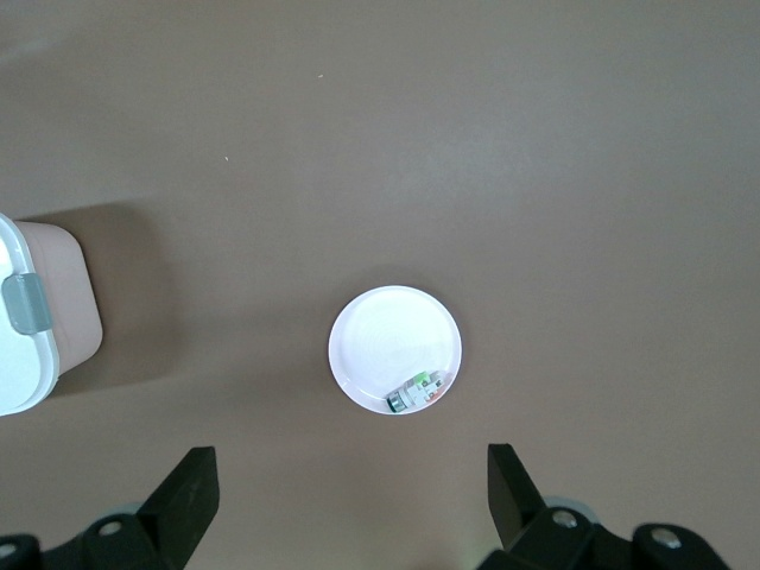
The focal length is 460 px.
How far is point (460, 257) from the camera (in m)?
0.635
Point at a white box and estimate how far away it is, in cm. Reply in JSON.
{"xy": [24, 380], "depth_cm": 50.3}
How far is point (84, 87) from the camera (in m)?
0.610
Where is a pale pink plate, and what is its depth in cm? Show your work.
Pixel: (380, 339)
Endpoints: (333, 371), (454, 321)
Apparent span = sqrt((454 - 333)**2 + (371 - 321)**2) = 131 px
True span ~ 18.2 cm
Depth = focal length * true span / apparent span = 460 * 18.2 / 131 = 63.9 cm
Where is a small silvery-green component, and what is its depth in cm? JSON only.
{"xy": [418, 390], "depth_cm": 63.0}
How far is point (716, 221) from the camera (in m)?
0.623
